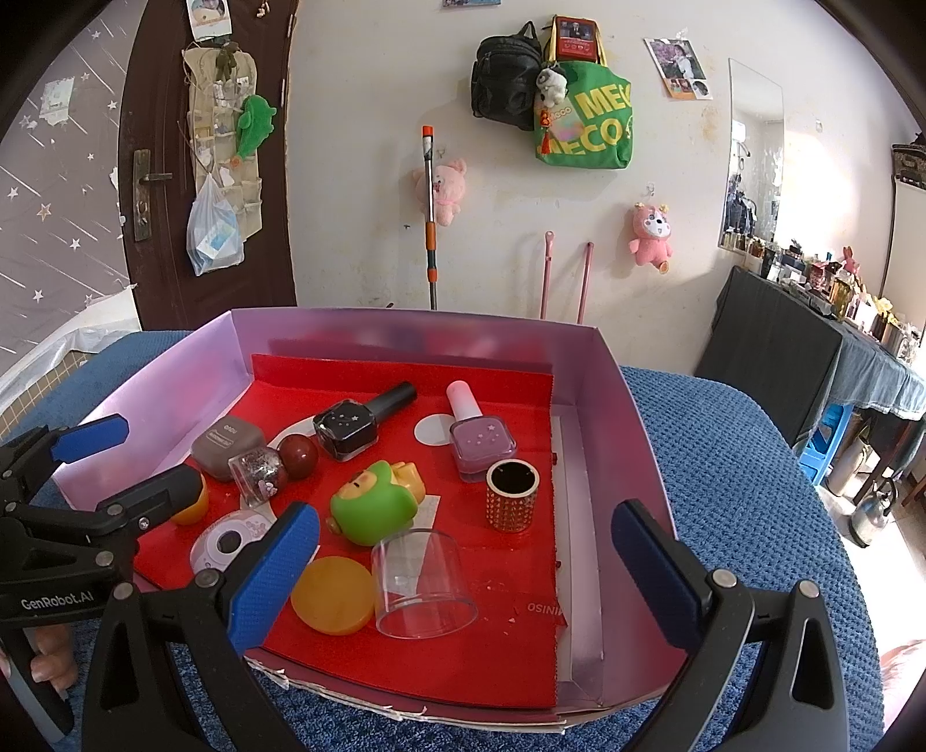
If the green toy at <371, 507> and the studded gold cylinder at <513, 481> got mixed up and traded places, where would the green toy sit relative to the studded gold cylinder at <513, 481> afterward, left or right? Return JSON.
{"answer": "right"}

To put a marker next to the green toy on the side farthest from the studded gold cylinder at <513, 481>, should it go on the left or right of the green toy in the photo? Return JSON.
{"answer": "left"}

